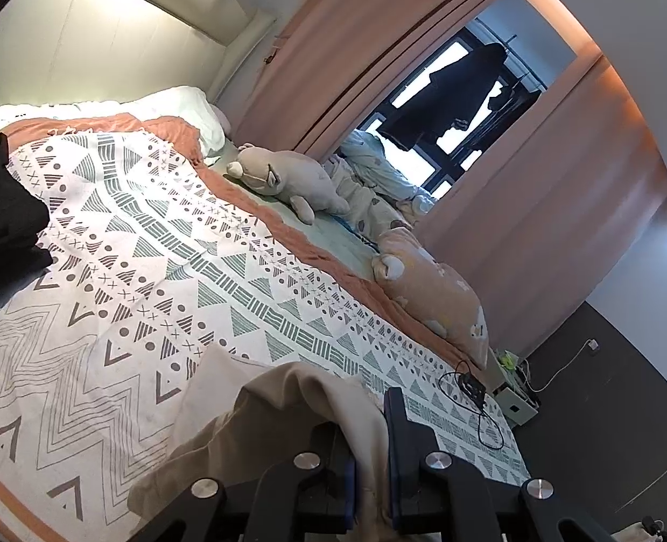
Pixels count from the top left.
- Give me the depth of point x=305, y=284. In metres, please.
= 0.837
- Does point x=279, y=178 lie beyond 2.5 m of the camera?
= no
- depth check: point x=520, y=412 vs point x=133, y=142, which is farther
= point x=520, y=412
